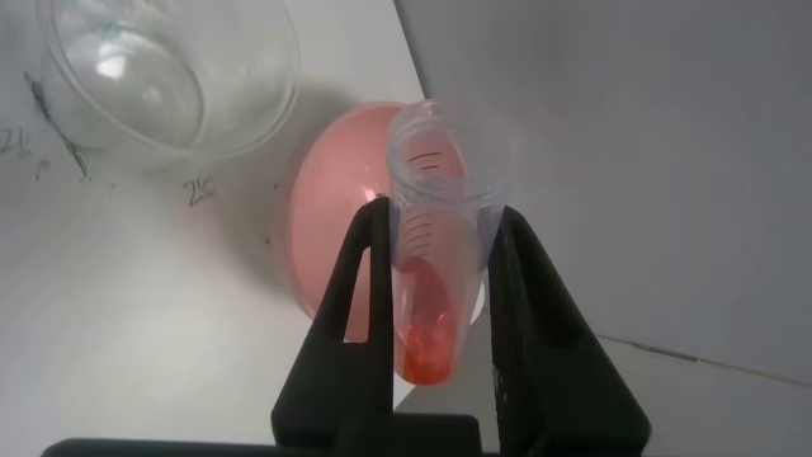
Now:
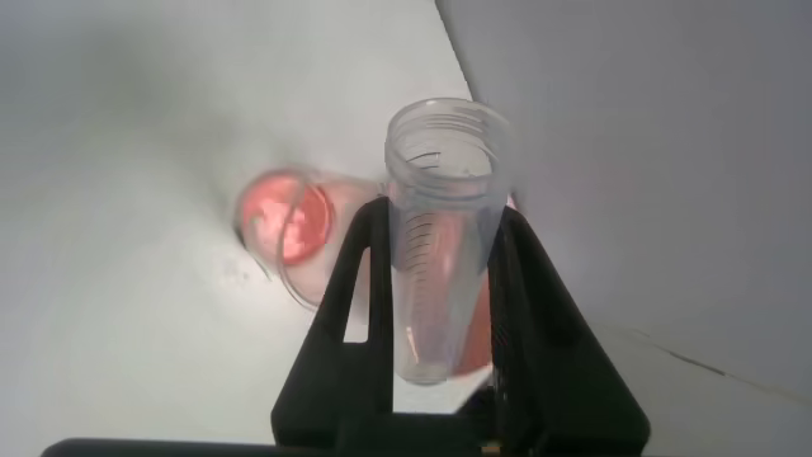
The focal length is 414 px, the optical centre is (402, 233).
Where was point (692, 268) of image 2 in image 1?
[653, 213]
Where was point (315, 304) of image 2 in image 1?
[164, 233]
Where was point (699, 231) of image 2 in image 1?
[663, 157]
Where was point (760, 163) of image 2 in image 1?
[739, 37]
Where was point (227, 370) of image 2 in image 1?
out of view
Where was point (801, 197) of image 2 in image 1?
[787, 75]
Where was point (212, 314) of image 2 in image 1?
out of view
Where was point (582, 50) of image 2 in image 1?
out of view
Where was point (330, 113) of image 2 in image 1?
out of view
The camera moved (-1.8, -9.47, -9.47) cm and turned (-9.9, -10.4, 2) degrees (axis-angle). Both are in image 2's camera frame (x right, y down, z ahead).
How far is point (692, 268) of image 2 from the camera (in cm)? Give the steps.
Same point in image 1: (653, 213)
Lens distortion: small
Without the rotation = (653, 213) rotated by (9.9, 10.4, -2) degrees = (777, 119)
Disparity in y = 119 - 268 = -149 px
Pixels from centre = 119 - 233 = -114 px
Depth = (focal length * move down - pixels from centre * move ahead) / disparity = (414 * (-9.47) - (-114) * (-9.47)) / (-149) = (-3920.58 - 1079.58) / (-149) = -5000.16 / (-149) = 33.6 cm
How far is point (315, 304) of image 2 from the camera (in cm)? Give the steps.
Same point in image 1: (164, 233)
Lens distortion: small
Without the rotation = (164, 233) rotated by (9.9, 10.4, -2) degrees = (252, 170)
Disparity in y = 170 - 304 = -134 px
Pixels from centre = 170 - 233 = -63 px
Depth = (focal length * move down - pixels from centre * move ahead) / disparity = (414 * (-9.47) - (-63) * (-9.47)) / (-134) = (-3920.58 - 596.61) / (-134) = -4517.19 / (-134) = 33.7 cm
